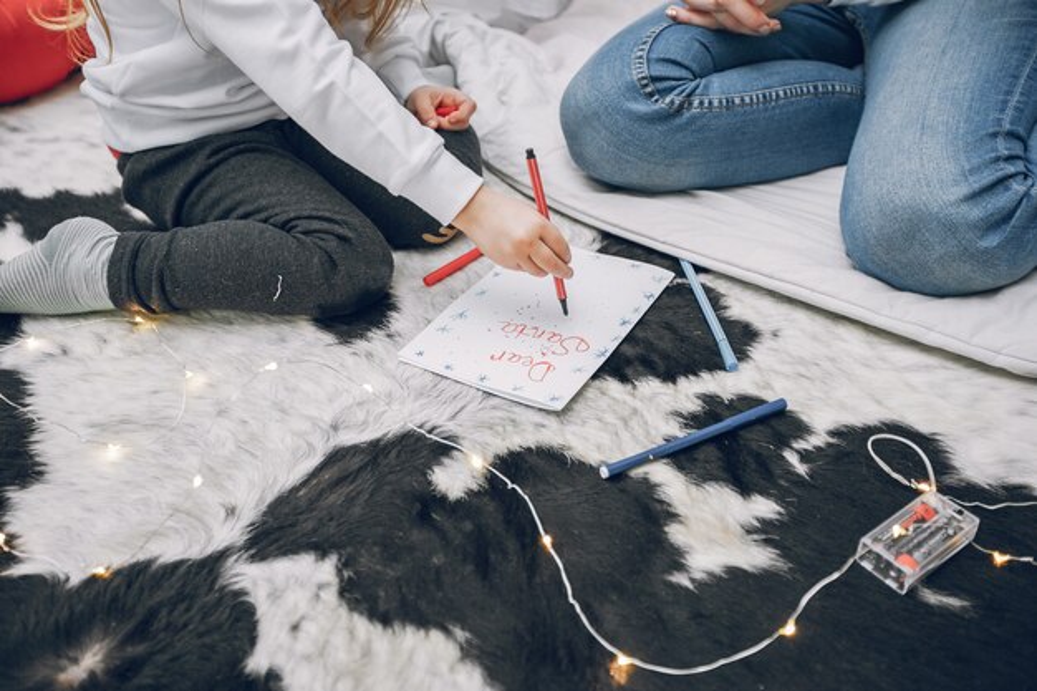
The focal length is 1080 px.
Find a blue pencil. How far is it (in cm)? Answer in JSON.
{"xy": [694, 438], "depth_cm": 75.0}
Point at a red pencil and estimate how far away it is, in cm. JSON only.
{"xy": [545, 214], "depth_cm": 85.8}
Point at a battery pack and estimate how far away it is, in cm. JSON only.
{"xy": [916, 541], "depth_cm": 67.8}
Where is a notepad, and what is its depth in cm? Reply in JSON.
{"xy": [535, 328], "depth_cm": 83.3}
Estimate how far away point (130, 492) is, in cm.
73.4
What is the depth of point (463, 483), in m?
0.735
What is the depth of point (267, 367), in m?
0.820
